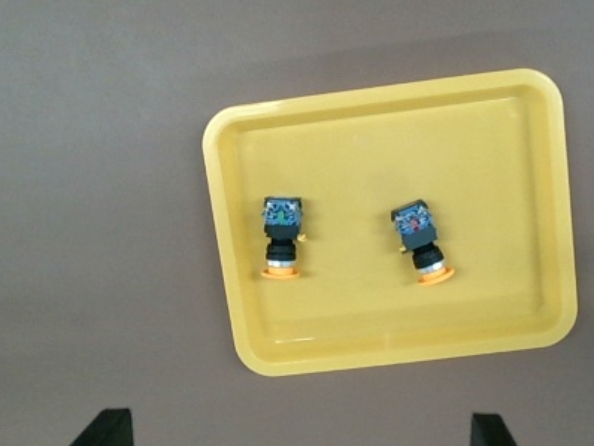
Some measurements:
Can you tell how far the spot at column 558, row 66 is from the camera? Measure in centimetres.
52.4 cm.

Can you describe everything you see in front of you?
A yellow tray with rounded corners rests at a slight tilt on a plain grey-brown surface. Inside it are two similar small parts, each with a blue and black body, a black middle section and an orange end. The dark tips of a gripper show at the bottom edge of the view.

Distance of the spot at column 94, row 293 from the lens? Measure in centimetres.
61.5 cm.

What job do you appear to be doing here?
Probably picking or placing small parts

How far is the yellow tray at pixel column 502, row 154 from where the picture was taken? Measure in centimetres.
54.4 cm.

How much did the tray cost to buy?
I can't tell the tray's price from this photo.

What's the straight distance from the yellow tray at pixel column 502, row 154 over to the spot at column 569, row 406? Measure in centimetres.
27.0 cm.

